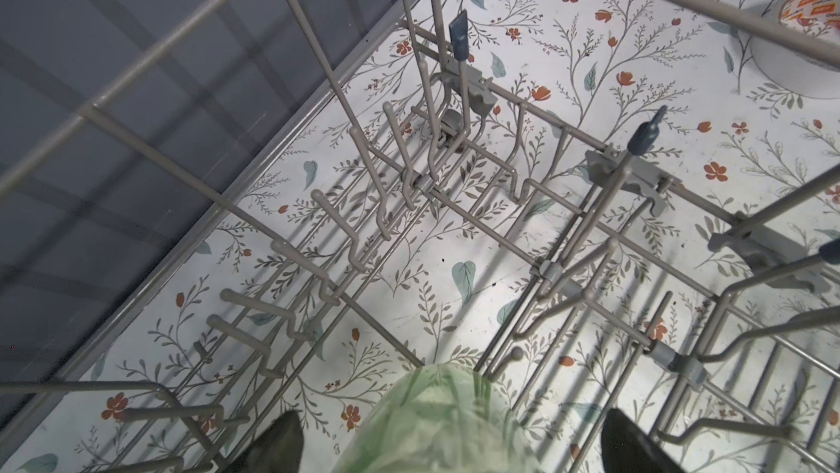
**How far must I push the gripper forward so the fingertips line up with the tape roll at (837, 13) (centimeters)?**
about 27.2 centimeters

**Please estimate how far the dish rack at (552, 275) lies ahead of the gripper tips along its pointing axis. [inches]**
about 4.2 inches

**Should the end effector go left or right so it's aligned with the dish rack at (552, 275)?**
right

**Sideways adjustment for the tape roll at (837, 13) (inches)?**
right by 13.2 inches

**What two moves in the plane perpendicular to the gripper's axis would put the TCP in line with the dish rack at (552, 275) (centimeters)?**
right by 6.2 centimeters, down by 2.1 centimeters

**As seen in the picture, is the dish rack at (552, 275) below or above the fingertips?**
above

